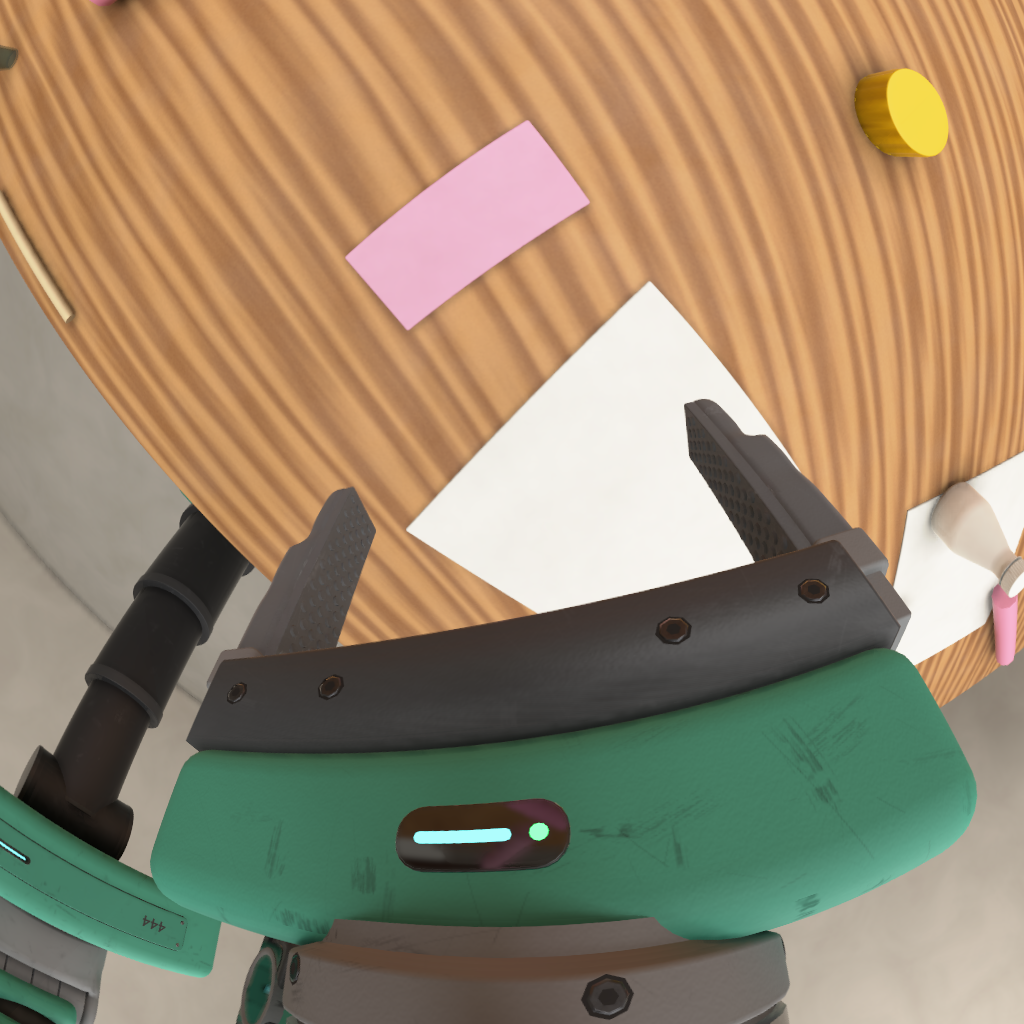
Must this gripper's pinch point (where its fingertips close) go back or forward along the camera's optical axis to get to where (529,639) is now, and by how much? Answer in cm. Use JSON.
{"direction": "back", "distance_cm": 8.8}

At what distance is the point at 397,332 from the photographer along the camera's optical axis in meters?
0.264

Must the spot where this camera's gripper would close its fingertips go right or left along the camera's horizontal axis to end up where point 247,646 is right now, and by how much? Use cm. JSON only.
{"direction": "left", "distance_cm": 6.5}

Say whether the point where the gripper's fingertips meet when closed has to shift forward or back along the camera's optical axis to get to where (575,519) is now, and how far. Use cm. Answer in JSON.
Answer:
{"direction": "forward", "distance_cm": 18.8}

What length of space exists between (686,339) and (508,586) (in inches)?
9.03

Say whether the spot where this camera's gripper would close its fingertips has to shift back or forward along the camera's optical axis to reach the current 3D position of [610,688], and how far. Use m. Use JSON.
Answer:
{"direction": "back", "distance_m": 0.099}

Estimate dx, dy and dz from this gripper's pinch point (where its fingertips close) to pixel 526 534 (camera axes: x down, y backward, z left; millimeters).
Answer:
(30, -196, -8)

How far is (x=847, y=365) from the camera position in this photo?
0.269m

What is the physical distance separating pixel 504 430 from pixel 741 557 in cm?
22.7

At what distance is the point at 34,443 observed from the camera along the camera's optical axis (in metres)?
1.067

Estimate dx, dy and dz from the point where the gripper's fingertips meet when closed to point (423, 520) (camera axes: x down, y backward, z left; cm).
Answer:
(2.0, -18.8, 6.7)

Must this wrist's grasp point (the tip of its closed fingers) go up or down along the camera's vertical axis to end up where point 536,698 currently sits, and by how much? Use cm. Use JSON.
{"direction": "down", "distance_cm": 3.7}

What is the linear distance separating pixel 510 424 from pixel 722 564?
0.707 feet

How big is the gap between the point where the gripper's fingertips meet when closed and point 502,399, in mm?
150

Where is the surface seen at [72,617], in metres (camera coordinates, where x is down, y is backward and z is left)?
(0.479, -1.450, 1.994)

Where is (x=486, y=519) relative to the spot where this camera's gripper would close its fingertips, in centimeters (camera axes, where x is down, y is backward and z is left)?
(1.9, -18.8, 2.1)

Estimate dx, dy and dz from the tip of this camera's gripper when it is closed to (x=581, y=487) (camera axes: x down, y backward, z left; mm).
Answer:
(-3, -173, -46)

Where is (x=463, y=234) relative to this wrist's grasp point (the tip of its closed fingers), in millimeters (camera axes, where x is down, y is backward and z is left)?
(-139, -77, 29)

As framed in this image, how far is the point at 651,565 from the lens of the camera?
36.7 centimetres

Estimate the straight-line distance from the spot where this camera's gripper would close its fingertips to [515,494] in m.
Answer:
0.176
